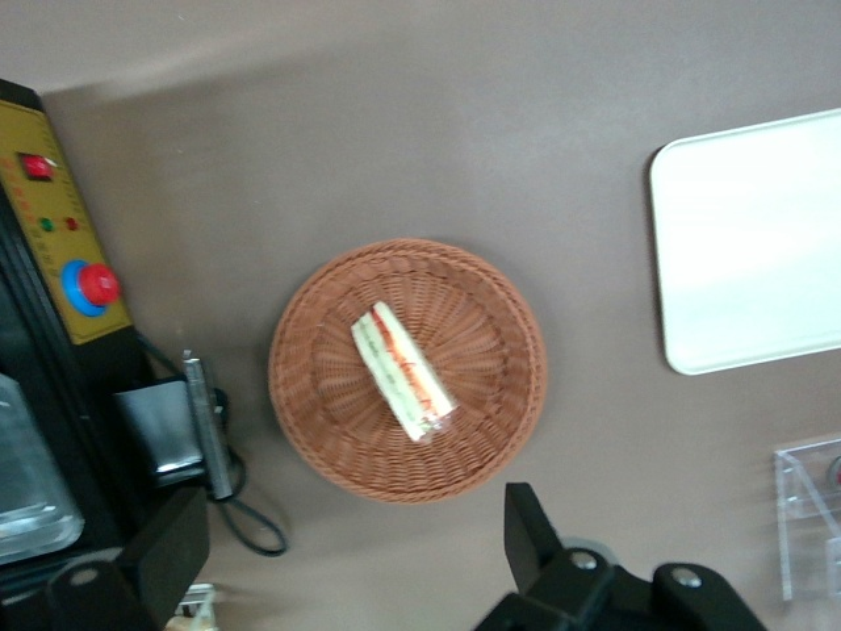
<question>Is the measured width of the round reddish-brown wicker basket located at (316, 421) above 60 cm?</question>
<answer>No</answer>
<question>To put the round reddish-brown wicker basket located at (316, 421) where the red button located at (103, 284) is, should it go right or left in the photo?</question>
<answer>Left</answer>
<question>quick one: does the sandwich located at (401, 371) move right or left to get to the cream tray located at (749, 251)?</question>
<answer>Right</answer>
<question>To head to the cream tray located at (749, 251), should the round reddish-brown wicker basket located at (316, 421) move down or up in the image?</question>
<answer>Up</answer>
<question>Which way, up or down in the image, would the red button located at (103, 284) have to slide to end up at the round reddish-brown wicker basket located at (316, 421)?</question>
<answer>Down</answer>
<question>To get the sandwich located at (401, 371) onto the cream tray located at (749, 251), is the required image direction down or up?</question>
<answer>Up</answer>
